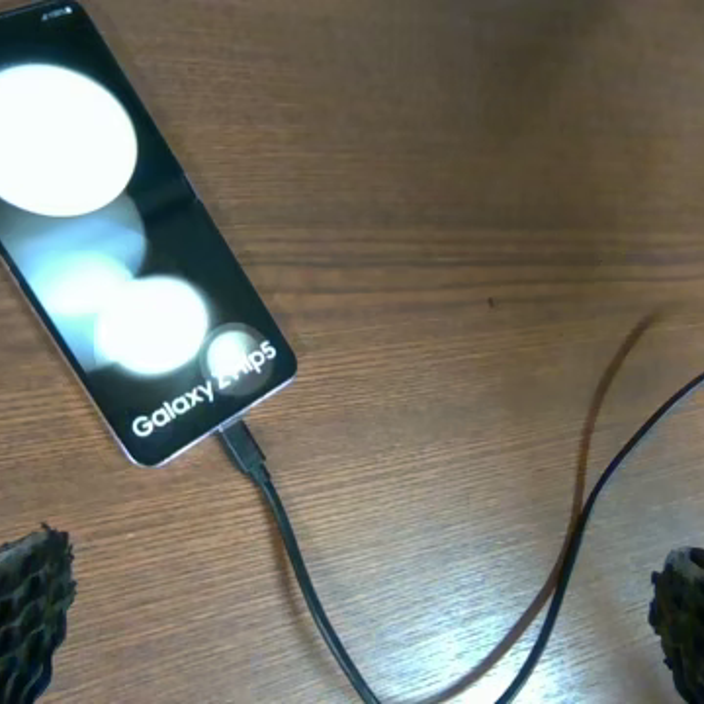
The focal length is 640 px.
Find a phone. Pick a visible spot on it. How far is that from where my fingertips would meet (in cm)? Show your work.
Where the fingertips would meet: pixel (370, 578), depth ≈ 9.5 cm
Phone: pixel (12, 88), depth ≈ 22.0 cm
Ahead = object depth - fingertip depth = 22.0 - 9.5 = 12.5 cm
Right of the fingertips ≈ -12.6 cm
Down from the fingertips ≈ -12.6 cm
Straight-line distance = sqrt(ahead^2 + right^2 + down^2) = sqrt(12.5^2 + (-12.6)^2 + (-12.6)^2) = 21.8 cm
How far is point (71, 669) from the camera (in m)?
0.208
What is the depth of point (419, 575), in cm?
26.5
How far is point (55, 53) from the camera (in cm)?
22.8
